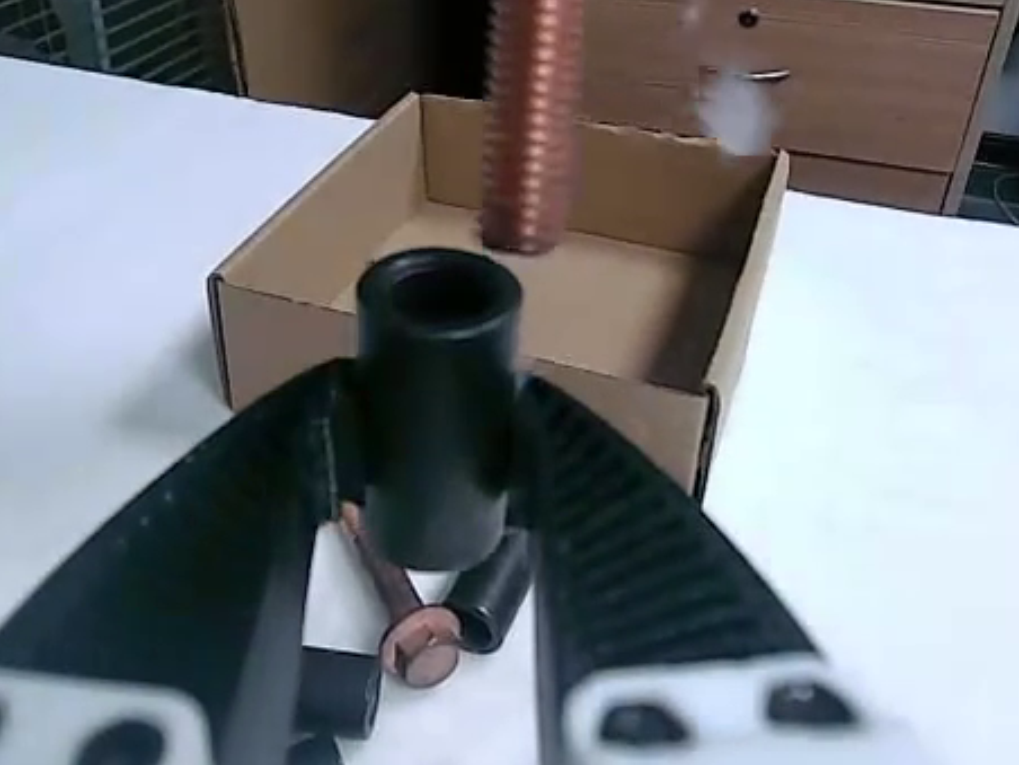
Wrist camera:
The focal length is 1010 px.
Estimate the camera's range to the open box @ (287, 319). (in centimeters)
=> Estimated at 30.3 cm.
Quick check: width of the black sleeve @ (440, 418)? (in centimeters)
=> It's about 2.0 cm across.
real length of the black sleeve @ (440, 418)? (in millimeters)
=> It comes to about 42 mm.
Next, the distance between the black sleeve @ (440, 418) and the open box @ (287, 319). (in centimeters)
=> The distance is about 18.9 cm.
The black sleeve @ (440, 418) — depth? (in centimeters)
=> The camera is 12.1 cm from the black sleeve @ (440, 418).
